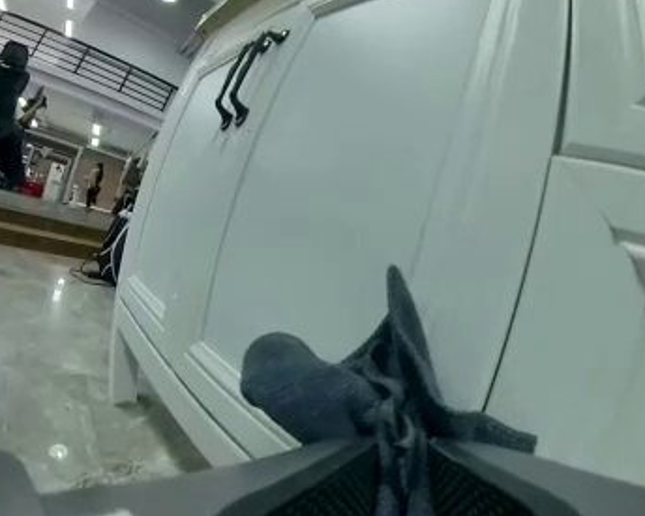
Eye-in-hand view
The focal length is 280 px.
the point at [340, 233] distance from the point at [449, 402] (cm) = 10
depth at the point at [392, 124] (cm) = 15
the point at [449, 402] observed depth (cm) = 10
camera-nearest of the point at [625, 329] and the point at [225, 224] = point at [625, 329]
the point at [289, 100] distance from lens (cm) = 23
the point at [340, 233]-the point at [591, 303] closer to camera = point at [591, 303]
line length the point at [591, 303] to the point at [392, 124] (cm) = 14
